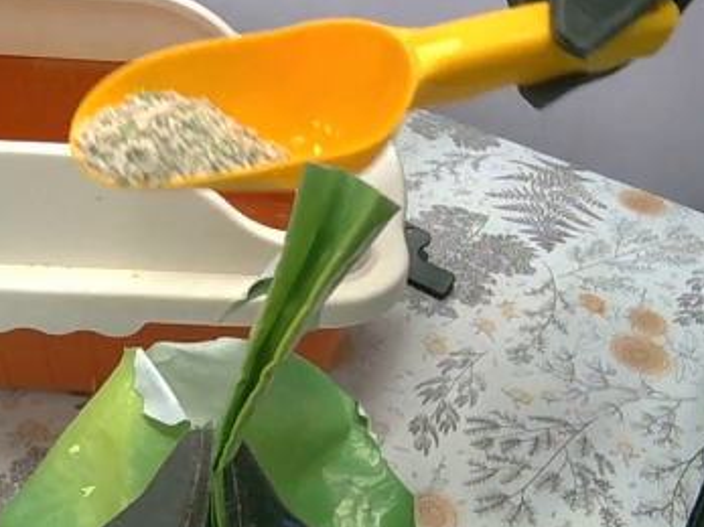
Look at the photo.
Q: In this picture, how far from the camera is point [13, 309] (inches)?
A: Approximately 14.2 inches
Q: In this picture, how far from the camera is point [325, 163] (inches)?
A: Approximately 10.9 inches
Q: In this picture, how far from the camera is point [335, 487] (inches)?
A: Approximately 7.4 inches
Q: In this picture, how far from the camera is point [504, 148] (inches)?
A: Approximately 31.5 inches
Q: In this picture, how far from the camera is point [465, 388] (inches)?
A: Approximately 20.4 inches
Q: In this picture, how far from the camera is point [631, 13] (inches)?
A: Approximately 12.2 inches
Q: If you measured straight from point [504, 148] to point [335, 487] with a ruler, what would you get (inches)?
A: Approximately 25.5 inches
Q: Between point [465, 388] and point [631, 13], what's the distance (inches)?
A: Approximately 10.6 inches
